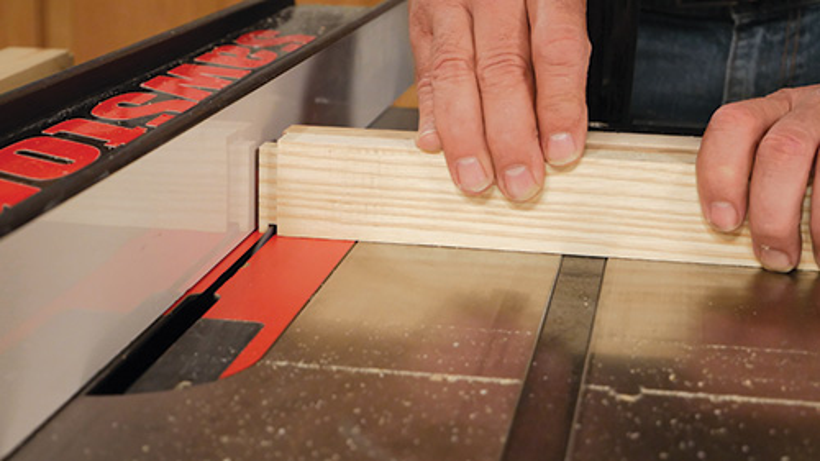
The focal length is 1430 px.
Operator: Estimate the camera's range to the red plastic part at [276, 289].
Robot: approx. 52.8cm
